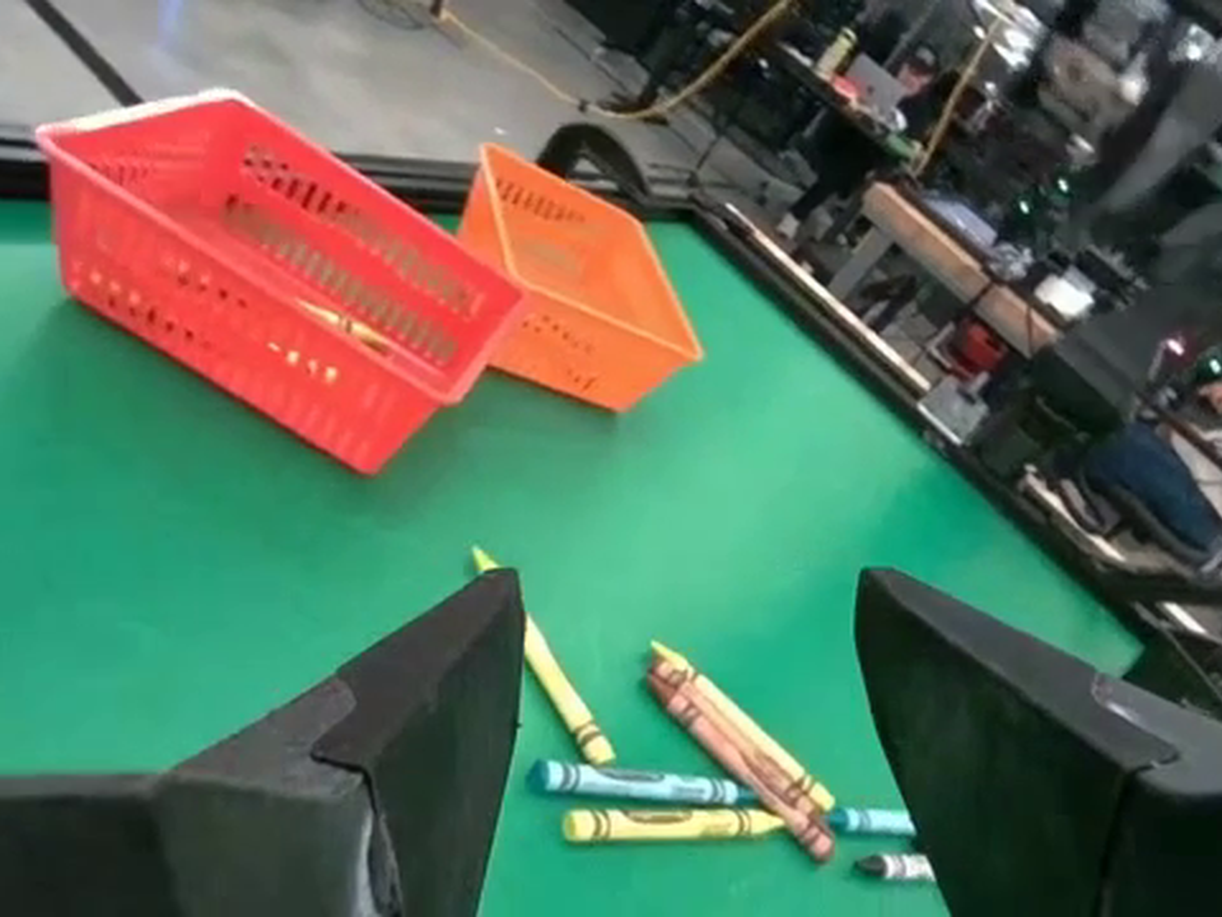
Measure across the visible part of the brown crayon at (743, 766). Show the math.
Physical span ≈ 9.0 cm
Edge pixels: (649, 672), (831, 854)
Apparent span = sqrt((831 - 649)^2 + (854 - 672)^2) = 257 px
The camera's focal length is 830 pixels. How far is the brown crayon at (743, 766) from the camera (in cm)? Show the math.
Distance = focal length * physical span / apparent span = 830 * 9.0 / 257 = 29.1 cm
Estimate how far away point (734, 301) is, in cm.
68.1
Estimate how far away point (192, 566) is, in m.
0.235
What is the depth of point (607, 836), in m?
0.246
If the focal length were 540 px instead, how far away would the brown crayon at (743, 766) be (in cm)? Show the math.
Distance = focal length * physical span / apparent span = 540 * 9.0 / 257 = 18.9 cm
